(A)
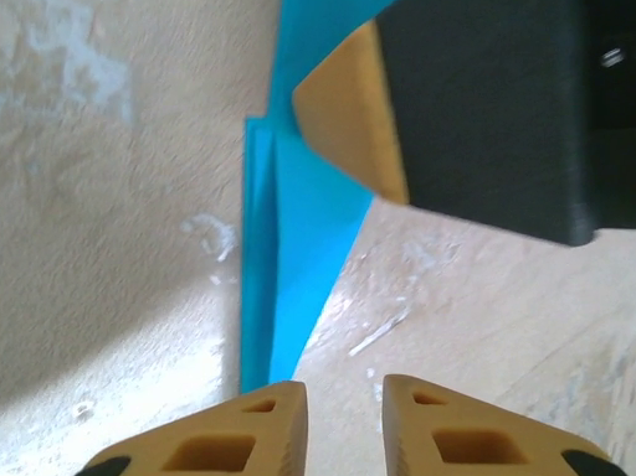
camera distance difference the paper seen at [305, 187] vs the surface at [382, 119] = 42 mm.
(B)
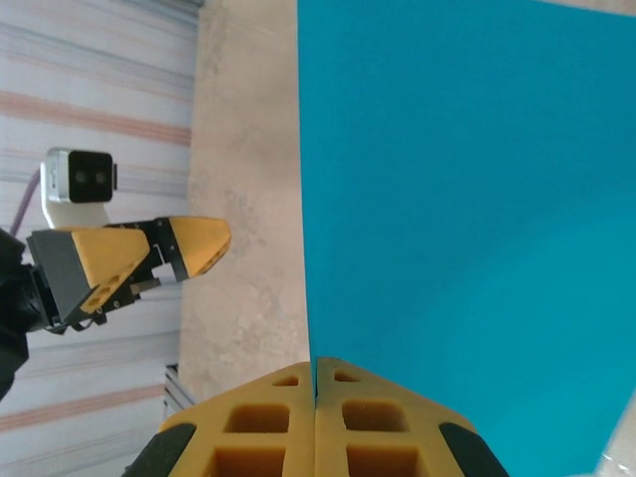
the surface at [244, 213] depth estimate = 570 mm.
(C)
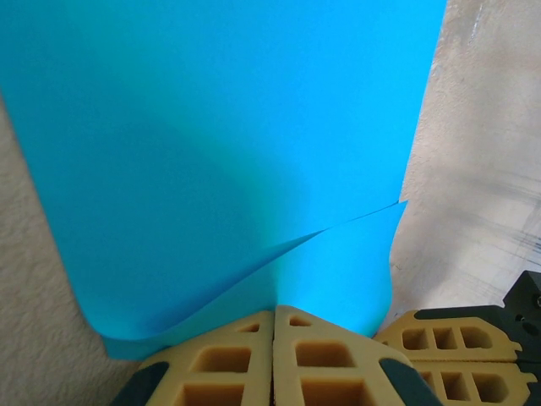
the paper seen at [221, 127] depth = 60 mm.
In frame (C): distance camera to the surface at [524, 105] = 189 mm.
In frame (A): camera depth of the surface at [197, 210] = 117 mm.
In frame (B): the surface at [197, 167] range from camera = 706 mm.
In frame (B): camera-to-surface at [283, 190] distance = 494 mm.
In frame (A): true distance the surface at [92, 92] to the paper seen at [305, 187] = 55 mm.
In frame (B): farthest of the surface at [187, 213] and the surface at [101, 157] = The surface at [187, 213].
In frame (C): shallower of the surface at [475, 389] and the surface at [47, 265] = The surface at [47, 265].
